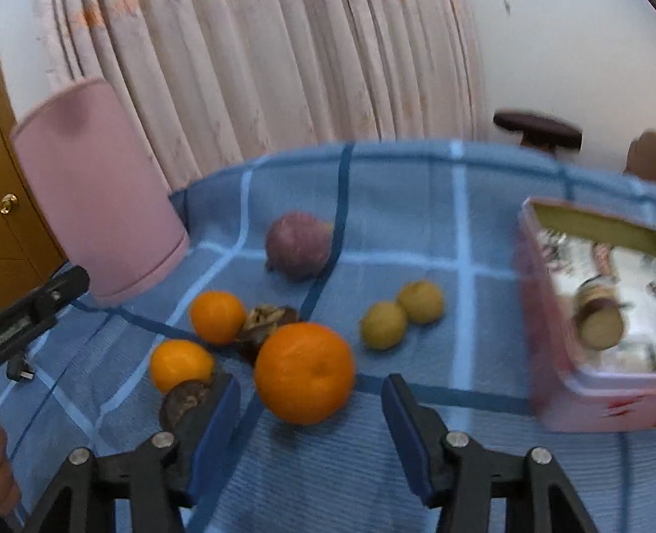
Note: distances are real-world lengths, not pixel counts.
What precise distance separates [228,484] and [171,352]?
0.263ft

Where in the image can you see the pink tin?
(614, 395)

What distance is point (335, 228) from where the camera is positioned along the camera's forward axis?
0.261 m

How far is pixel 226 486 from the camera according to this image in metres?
0.110

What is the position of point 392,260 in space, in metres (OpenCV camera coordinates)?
(0.048, -0.005, 0.224)

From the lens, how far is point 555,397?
95mm

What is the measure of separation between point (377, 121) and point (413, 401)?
1382 mm

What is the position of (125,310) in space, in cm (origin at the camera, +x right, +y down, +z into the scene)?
(-19.6, 3.7, 24.5)

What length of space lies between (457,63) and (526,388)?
84.89 inches

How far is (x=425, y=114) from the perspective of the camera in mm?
1525

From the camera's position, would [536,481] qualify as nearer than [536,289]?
Yes

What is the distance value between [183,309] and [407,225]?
0.195 meters

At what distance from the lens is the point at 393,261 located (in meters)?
0.224

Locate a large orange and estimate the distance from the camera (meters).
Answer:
(302,371), 0.119 meters

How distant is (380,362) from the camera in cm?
15.7

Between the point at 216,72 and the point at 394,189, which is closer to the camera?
the point at 394,189

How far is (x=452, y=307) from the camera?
178 millimetres

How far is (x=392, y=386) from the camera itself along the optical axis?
3.94 inches

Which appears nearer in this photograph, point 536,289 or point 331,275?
point 536,289

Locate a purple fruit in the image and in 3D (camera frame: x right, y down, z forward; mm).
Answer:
(298,252), at (-20, -10, 205)
